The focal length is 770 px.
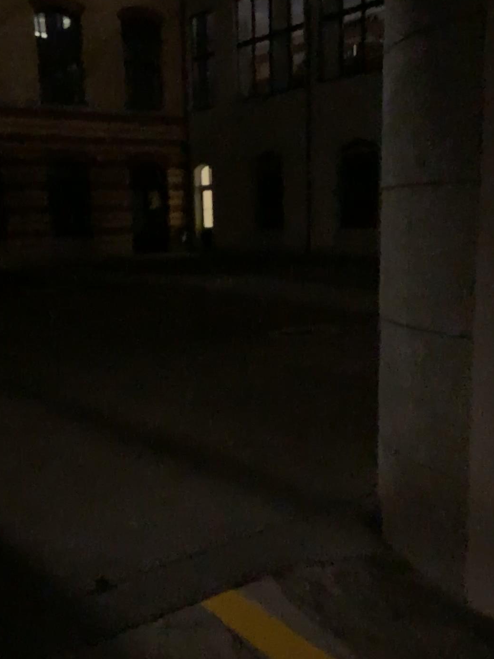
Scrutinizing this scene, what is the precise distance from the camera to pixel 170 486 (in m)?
3.99

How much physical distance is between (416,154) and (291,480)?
76.1 inches

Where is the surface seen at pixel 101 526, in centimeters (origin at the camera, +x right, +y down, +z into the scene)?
(-67, 91, 349)

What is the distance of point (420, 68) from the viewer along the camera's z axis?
8.86ft

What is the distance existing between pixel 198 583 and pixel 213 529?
52cm

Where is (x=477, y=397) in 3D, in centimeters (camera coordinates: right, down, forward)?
(77, 23, 261)

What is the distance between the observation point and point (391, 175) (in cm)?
295

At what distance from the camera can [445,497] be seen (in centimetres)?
279

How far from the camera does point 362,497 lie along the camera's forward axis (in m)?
3.80

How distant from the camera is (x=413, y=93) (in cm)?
275

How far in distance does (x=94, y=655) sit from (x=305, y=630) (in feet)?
2.33

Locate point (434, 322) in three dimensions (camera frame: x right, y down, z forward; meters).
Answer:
(0.66, -0.02, 2.76)

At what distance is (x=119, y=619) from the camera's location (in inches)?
104

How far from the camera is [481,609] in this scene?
8.69 feet

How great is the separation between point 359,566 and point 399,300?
1054mm

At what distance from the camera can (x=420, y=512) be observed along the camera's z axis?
295 cm
